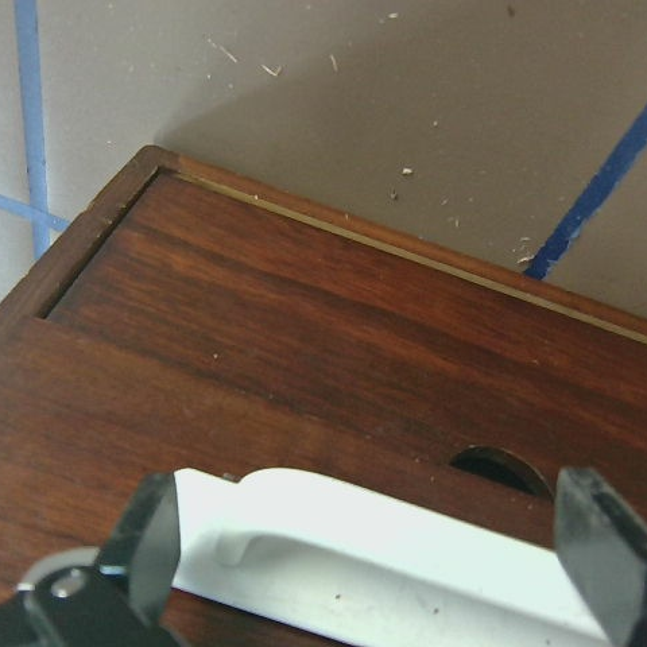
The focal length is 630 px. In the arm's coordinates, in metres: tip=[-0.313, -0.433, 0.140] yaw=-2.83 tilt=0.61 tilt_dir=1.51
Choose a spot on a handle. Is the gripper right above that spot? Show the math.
Handle: at (418, 541)
Where the gripper would land: (438, 177)
Offset right in the image ≈ 0.016 m (as if seen from straight overhead; perspective puts the point's pixel left of the landing spot)
Offset up in the image ≈ -0.023 m
Image right, in the arm's axes = (cos(yaw), sin(yaw)) = (cos(-2.83), sin(-2.83)) = (-0.952, -0.307)
Image up, in the arm's axes = (-sin(yaw), cos(yaw)) = (0.307, -0.952)
Move = offset right * image right + offset up * image up = 0.016 * (-0.952, -0.307) + (-0.023) * (0.307, -0.952) = (-0.022, 0.017) m
New position = tip + move = (-0.313, -0.433) + (-0.022, 0.017) = (-0.335, -0.416) m
Length of the move = sqrt((-0.022)^2 + 0.017^2) = 0.028 m
Lined up (within 0.02 m)? 0.028 >= 0.02, so no
